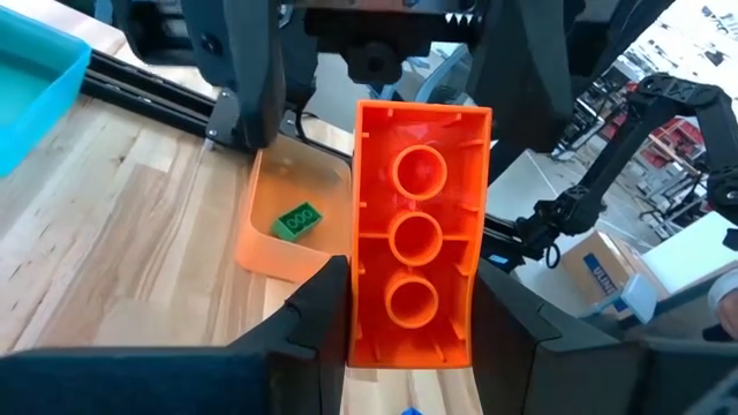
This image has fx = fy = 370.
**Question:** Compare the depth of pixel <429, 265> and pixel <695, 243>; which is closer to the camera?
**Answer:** Pixel <429, 265>, I think.

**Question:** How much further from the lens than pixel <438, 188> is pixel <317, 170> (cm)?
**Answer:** 48.5 centimetres farther.

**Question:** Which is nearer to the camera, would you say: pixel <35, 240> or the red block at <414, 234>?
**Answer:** It looks like the red block at <414, 234> is nearer.

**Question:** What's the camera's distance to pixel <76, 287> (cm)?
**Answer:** Around 31.2 centimetres.

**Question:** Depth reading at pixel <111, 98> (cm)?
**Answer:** The camera is 47.2 centimetres from pixel <111, 98>.

